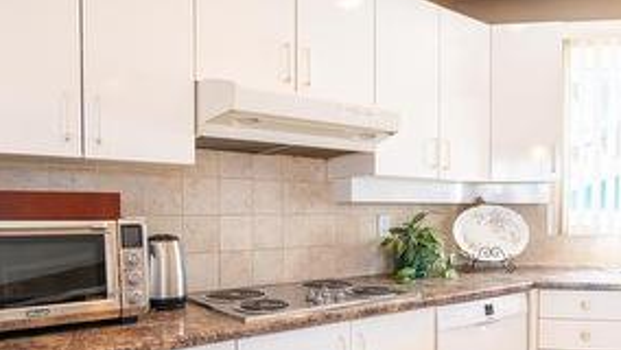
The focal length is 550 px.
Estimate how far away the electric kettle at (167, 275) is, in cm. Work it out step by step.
Edge pixels: (165, 233), (169, 309)
True size ≈ 25.0 cm
Size in pixels = √((169 − 165)² + (309 − 233)²) = 76 px
Depth = focal length × true size ÷ size in pixels = 550 × 25.0 ÷ 76 = 180.9 cm
